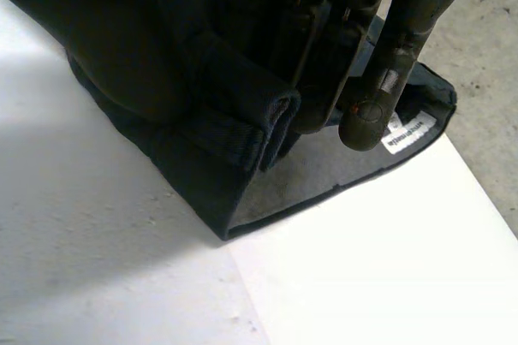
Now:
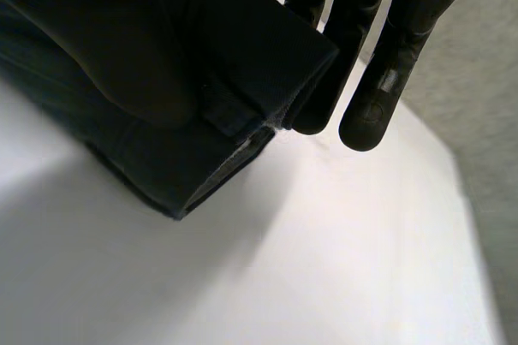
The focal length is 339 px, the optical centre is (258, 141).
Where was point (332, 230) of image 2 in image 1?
out of view
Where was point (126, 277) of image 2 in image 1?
out of view
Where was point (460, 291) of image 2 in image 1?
out of view
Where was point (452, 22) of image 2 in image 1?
out of view
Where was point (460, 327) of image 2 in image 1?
out of view
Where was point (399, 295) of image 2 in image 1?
out of view
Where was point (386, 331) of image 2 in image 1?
out of view
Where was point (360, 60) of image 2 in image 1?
[500, 215]
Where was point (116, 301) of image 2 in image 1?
out of view
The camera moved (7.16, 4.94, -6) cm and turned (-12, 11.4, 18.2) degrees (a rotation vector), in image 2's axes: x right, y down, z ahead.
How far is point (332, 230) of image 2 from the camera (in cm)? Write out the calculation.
In image 1: out of view, so can't triangulate
Depth by eye ≈ 25.1 cm
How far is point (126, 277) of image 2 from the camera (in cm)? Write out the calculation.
In image 1: out of view, so can't triangulate
Depth by eye ≈ 14.5 cm
